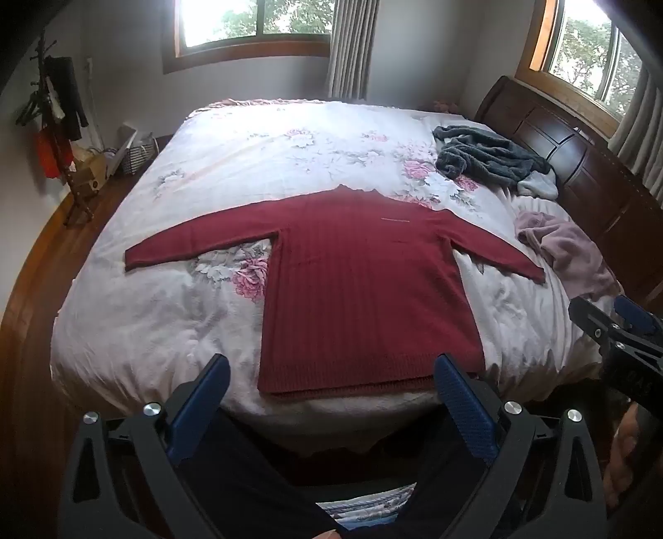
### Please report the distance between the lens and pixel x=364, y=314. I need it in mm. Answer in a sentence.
In camera coordinates, pixel x=364, y=314 has a depth of 516 mm.

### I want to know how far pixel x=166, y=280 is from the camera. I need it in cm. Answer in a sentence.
Pixel x=166, y=280 has a depth from the camera of 50.3 cm.

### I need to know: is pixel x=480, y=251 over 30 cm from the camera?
yes

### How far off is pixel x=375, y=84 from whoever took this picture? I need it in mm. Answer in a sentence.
Relative to the camera, pixel x=375, y=84 sits at a depth of 1581 mm.

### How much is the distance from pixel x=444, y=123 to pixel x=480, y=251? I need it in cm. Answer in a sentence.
Going straight from pixel x=444, y=123 to pixel x=480, y=251 covers 109.0 cm.

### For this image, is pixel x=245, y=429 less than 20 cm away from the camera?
no

